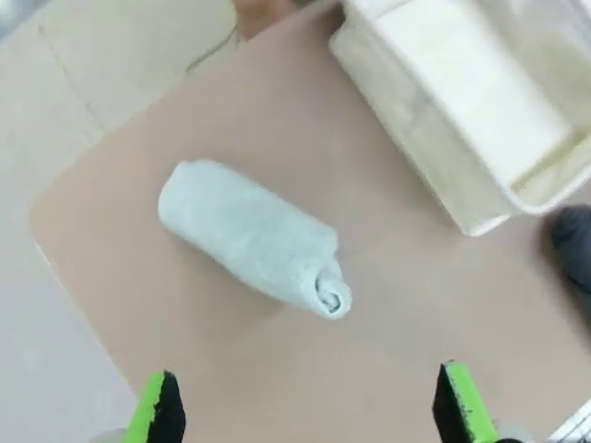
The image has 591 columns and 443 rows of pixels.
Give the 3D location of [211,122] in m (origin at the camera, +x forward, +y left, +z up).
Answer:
(0.495, 0.091, 0.108)

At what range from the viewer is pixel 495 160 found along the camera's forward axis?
49.3 cm

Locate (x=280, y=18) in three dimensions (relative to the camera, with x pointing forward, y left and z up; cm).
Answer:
(54.8, 1.9, 25.5)

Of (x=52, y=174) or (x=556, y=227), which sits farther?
(x=52, y=174)

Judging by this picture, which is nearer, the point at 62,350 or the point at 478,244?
the point at 478,244

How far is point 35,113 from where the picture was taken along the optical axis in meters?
1.378

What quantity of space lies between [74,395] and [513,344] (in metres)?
1.328

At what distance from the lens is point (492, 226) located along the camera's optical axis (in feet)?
1.597

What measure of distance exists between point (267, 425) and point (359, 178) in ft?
0.932

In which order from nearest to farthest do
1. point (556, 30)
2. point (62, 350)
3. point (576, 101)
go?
1. point (556, 30)
2. point (576, 101)
3. point (62, 350)

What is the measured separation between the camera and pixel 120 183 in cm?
48.7

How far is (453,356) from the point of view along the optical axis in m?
0.479

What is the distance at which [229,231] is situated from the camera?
1.249 ft

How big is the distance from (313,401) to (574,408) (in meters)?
0.334

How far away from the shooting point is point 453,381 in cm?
13.4

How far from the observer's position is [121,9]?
55.75 inches

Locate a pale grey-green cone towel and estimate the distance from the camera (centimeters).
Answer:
(253, 236), 35.5 centimeters

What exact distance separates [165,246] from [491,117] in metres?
0.392
